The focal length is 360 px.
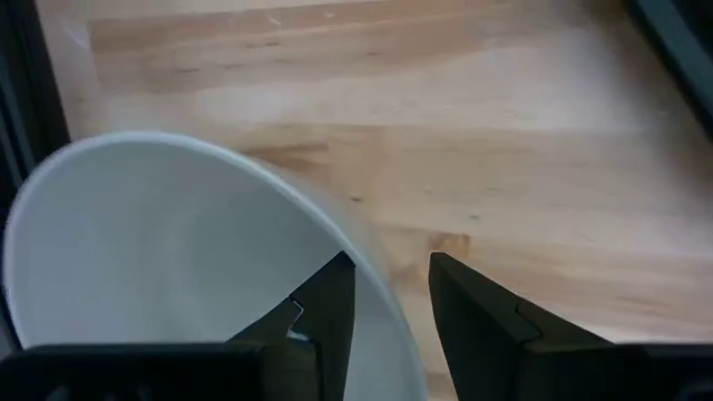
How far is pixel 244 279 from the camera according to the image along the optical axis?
0.614 ft

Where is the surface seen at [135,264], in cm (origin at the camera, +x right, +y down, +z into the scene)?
(-11.1, 3.0, 17.7)

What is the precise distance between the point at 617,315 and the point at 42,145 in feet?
0.996

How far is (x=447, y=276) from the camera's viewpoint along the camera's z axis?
0.288 ft

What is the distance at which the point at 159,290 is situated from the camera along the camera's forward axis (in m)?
0.187

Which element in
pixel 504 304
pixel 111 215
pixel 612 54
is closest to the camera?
pixel 504 304

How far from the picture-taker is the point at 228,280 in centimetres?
19.0

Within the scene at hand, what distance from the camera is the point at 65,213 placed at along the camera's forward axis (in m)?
0.142

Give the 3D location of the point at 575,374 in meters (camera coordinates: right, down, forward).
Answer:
(0.027, 0.021, 0.045)

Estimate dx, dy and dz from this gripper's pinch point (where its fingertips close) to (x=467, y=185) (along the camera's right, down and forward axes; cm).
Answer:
(3.4, -2.7, 4.0)

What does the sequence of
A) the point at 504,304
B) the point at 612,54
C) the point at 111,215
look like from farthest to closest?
the point at 111,215, the point at 612,54, the point at 504,304

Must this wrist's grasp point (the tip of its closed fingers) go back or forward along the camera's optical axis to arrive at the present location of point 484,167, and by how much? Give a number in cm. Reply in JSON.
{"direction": "forward", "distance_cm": 3.7}

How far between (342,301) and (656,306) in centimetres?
13.9

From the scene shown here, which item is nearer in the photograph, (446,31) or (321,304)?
(321,304)

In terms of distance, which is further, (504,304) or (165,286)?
(165,286)

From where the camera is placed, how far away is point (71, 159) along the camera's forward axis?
127 mm

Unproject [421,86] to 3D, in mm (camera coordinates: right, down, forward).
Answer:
(28, -52, 161)

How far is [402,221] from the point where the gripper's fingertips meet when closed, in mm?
53

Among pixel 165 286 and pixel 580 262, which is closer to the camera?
pixel 580 262

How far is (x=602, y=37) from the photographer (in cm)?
12.5

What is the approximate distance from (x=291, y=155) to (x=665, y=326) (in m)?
0.181

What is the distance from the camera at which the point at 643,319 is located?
0.146 meters

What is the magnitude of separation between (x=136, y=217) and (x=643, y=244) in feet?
0.704

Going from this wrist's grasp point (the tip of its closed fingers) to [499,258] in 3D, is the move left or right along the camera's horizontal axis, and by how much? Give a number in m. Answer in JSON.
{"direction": "right", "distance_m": 0.050}

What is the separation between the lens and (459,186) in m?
0.150

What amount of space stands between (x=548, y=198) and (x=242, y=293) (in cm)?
15.3

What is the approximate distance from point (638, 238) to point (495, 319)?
0.359 feet
